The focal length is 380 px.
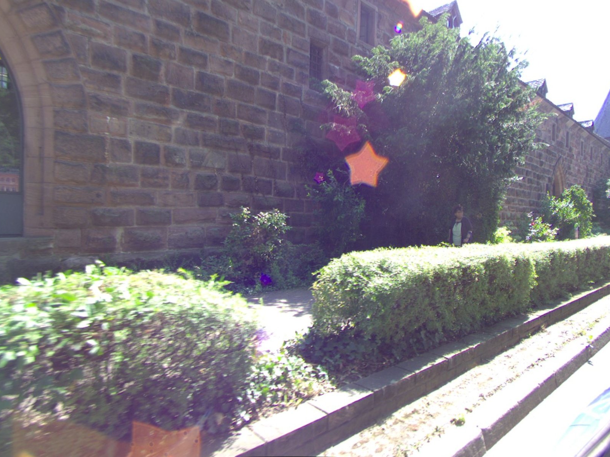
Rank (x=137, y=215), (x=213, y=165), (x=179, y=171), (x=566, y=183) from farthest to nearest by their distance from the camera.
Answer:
(x=566, y=183) > (x=213, y=165) > (x=179, y=171) > (x=137, y=215)

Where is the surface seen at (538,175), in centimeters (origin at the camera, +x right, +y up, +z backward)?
(1434, 315, -2390)

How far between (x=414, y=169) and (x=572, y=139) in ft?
84.9

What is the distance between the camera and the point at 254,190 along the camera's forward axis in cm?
925

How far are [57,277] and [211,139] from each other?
404 cm

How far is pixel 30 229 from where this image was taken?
6.30 meters

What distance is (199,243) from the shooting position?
325 inches

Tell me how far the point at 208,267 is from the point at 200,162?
228 cm

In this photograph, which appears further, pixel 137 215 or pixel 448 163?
pixel 448 163

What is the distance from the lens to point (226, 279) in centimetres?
701

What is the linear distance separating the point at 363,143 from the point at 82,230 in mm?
6642

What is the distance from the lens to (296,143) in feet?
33.3

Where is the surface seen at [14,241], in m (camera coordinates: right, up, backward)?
(-4.75, -0.20, -6.00)

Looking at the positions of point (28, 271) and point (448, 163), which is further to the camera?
point (448, 163)

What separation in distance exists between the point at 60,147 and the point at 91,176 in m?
0.67

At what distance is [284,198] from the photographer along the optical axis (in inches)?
393

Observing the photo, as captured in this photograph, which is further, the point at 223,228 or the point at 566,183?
the point at 566,183

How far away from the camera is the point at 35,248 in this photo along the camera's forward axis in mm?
6145

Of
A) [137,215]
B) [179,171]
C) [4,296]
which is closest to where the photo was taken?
[4,296]

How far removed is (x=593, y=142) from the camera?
111 feet

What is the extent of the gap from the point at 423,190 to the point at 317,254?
4.22 m

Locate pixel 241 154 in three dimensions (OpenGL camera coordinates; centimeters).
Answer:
(-152, 170, -898)

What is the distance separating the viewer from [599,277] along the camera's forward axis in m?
8.50
